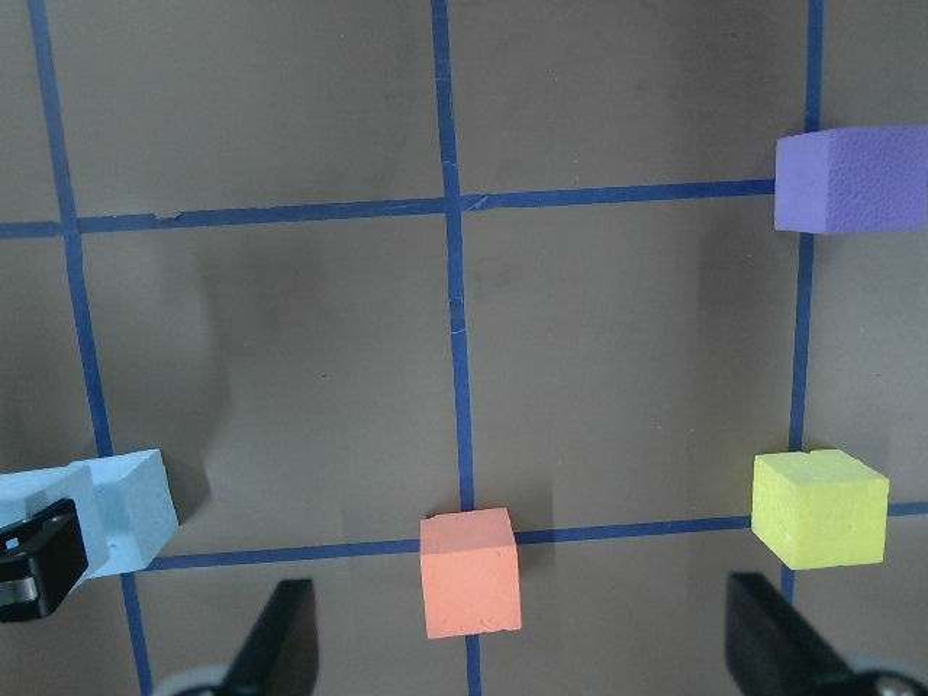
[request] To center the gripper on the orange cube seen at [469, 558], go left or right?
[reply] Left
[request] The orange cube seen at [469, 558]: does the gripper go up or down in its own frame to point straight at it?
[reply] Down
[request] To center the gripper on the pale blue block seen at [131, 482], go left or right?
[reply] Left
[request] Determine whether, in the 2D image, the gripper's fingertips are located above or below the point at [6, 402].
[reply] Below
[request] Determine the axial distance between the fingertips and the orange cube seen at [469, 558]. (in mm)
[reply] About 256 millimeters
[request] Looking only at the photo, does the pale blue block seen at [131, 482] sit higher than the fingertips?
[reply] Yes
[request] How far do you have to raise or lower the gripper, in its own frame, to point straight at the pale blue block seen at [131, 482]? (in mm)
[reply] 49 millimeters down
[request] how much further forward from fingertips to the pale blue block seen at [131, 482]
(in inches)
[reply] About 10.1 inches
